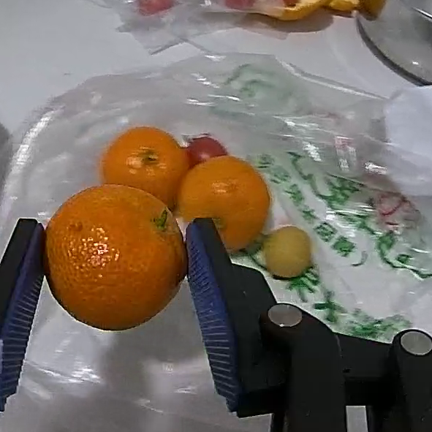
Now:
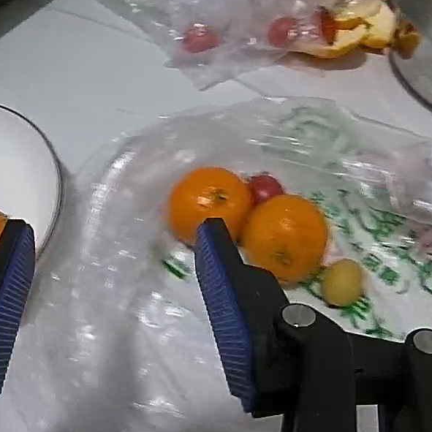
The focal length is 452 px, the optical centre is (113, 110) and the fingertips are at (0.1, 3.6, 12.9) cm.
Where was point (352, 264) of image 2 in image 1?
[299, 232]
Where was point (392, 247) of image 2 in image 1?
[347, 215]
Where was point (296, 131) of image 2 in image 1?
[242, 91]
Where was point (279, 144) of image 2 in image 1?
[223, 104]
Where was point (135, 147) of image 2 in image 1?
[58, 106]
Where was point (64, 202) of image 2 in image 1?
out of view
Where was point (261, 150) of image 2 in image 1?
[206, 112]
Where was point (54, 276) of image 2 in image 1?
out of view
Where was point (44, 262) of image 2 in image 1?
out of view
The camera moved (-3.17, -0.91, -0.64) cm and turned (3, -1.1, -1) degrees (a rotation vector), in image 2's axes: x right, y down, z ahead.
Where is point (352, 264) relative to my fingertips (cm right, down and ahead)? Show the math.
In image 1: (299, 232)
Lens distortion: too large to triangulate
Estimated depth ≈ 19.5 cm
Right of the camera ≈ 12.1 cm
Down from the camera ≈ 7.8 cm
From the fingertips = (right, down, depth) - fingertips = (12.1, 7.8, 19.5) - (0.1, 3.6, 12.9) = (12.0, 4.2, 6.6) cm
Between the fingers? no
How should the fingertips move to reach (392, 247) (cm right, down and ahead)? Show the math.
In image 1: (347, 215)
Lens distortion: too large to triangulate
Estimated depth ≈ 21.8 cm
Right of the camera ≈ 16.2 cm
Down from the camera ≈ 8.0 cm
From the fingertips = (right, down, depth) - fingertips = (16.2, 8.0, 21.8) - (0.1, 3.6, 12.9) = (16.1, 4.4, 8.9) cm
Between the fingers? no
